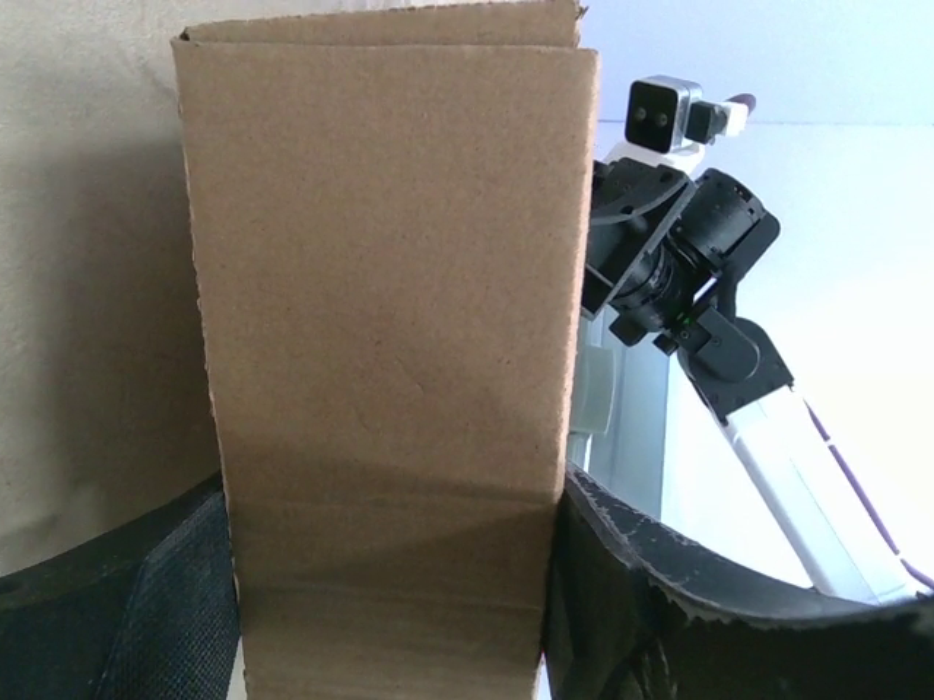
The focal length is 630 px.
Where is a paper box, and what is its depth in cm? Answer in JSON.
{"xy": [387, 127], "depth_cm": 8.9}
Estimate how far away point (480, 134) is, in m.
0.089
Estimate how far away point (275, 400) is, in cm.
10.3
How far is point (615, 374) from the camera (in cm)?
63.8
